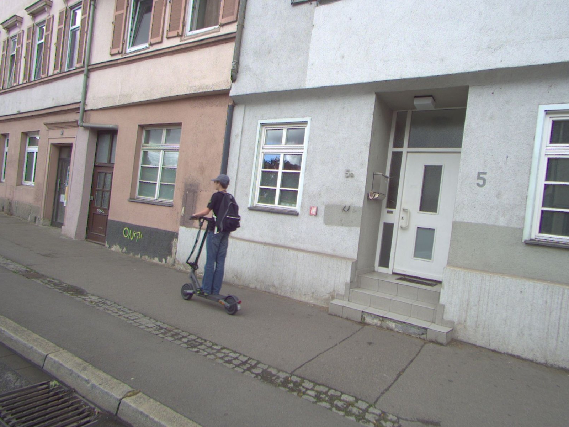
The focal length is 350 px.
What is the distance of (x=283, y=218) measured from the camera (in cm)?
648

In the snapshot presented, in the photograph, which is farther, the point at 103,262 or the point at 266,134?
the point at 103,262

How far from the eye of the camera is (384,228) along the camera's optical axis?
6.27m

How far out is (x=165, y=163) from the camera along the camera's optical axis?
8.54 meters

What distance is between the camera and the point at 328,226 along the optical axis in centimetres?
593

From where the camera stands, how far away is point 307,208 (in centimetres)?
618

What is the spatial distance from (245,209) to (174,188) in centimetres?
398

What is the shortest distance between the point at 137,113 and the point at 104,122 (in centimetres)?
138

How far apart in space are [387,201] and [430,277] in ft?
4.80

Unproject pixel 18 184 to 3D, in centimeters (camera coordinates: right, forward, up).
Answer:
(-951, 1309, 99)

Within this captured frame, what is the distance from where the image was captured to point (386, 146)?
613cm

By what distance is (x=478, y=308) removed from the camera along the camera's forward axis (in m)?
4.38

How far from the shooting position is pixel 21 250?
7.84 metres

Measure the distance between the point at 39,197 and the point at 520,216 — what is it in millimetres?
13193

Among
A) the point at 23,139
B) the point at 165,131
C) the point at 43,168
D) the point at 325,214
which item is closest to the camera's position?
the point at 325,214

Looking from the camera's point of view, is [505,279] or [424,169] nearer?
[505,279]

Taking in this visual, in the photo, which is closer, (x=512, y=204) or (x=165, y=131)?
(x=512, y=204)

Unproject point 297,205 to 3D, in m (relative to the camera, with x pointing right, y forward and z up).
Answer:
(0.25, 6.39, 0.14)

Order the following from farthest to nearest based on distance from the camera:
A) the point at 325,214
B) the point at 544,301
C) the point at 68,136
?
the point at 68,136, the point at 325,214, the point at 544,301

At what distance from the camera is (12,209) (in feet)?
42.9

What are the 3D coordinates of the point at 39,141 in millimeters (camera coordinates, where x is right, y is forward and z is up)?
(-8032, 12035, 2260)

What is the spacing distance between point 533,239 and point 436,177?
298 centimetres

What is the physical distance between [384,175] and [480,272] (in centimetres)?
212
